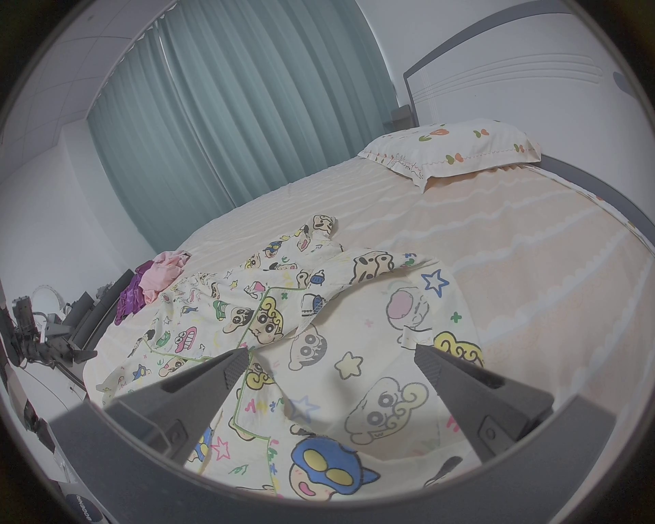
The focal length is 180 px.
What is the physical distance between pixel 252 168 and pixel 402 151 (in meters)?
1.381

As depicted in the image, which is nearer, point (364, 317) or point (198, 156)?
point (364, 317)

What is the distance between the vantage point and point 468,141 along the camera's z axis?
28.4 centimetres

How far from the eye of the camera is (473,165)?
291 mm

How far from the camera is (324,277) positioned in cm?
17.7

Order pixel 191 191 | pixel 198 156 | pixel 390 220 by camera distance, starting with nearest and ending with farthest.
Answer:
1. pixel 390 220
2. pixel 198 156
3. pixel 191 191

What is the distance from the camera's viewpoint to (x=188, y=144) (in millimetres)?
1162

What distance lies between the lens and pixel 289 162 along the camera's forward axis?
1.338m

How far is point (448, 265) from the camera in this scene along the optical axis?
16.4 cm

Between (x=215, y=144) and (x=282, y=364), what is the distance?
180.3 cm

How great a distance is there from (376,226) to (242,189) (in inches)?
62.92

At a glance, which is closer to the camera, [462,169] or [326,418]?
[326,418]

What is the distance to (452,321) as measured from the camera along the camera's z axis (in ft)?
0.336

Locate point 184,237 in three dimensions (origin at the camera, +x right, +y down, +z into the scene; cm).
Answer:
(-176.9, -30.6, 179.5)

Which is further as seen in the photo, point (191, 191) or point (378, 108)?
point (191, 191)

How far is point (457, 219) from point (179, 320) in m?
0.500

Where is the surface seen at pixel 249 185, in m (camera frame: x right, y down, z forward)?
(-0.708, -0.696, 1.447)

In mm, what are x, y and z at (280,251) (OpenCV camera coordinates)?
(-81, -19, 300)

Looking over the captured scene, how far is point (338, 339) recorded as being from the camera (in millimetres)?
150

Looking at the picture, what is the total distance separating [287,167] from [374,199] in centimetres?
127.9

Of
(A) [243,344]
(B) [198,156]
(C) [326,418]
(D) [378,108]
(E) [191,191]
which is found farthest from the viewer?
(E) [191,191]

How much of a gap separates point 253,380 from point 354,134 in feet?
5.319

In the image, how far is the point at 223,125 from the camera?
1106 millimetres
